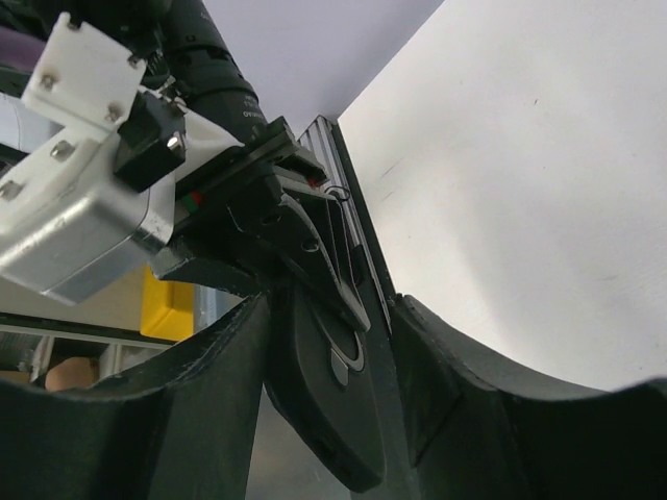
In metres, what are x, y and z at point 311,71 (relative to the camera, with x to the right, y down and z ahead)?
(-0.044, -0.334, 0.741)

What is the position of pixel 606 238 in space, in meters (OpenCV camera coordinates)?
(0.254, -0.014, 0.377)

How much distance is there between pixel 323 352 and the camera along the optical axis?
0.584ft

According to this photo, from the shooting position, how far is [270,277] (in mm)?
198

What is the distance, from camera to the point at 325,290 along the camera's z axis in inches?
8.20

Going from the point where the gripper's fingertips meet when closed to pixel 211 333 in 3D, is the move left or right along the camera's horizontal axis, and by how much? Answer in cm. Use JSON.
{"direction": "left", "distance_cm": 2.9}

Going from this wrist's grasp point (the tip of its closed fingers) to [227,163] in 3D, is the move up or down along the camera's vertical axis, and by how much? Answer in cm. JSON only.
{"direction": "up", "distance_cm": 5.3}

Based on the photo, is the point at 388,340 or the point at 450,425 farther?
the point at 388,340

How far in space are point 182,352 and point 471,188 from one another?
18.75 inches

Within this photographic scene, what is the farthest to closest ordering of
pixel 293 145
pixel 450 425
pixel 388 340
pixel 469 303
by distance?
pixel 388 340, pixel 469 303, pixel 293 145, pixel 450 425

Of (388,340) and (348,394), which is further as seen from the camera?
(388,340)

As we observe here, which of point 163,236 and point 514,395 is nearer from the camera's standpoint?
point 514,395

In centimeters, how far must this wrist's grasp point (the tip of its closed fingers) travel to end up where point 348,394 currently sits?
5.3

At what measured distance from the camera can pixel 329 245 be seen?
0.735 ft

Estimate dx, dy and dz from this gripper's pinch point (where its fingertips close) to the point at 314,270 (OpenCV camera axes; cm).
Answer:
(-0.9, -0.9, 4.9)

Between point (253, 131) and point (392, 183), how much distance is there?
460 mm

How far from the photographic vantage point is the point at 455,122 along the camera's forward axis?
55.4 cm

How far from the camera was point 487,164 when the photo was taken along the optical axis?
0.499 meters

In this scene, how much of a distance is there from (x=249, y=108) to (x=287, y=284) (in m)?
0.087

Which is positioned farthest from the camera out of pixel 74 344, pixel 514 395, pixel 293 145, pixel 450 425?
pixel 74 344

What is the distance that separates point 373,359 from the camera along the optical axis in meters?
0.554

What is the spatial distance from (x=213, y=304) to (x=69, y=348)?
1990 millimetres

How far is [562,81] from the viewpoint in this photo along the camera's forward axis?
0.453m

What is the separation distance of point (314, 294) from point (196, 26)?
14.4cm

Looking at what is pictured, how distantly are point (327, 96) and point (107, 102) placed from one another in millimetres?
751

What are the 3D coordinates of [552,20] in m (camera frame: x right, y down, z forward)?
(0.262, -0.280, 0.482)

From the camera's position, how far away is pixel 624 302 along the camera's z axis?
1.154 ft
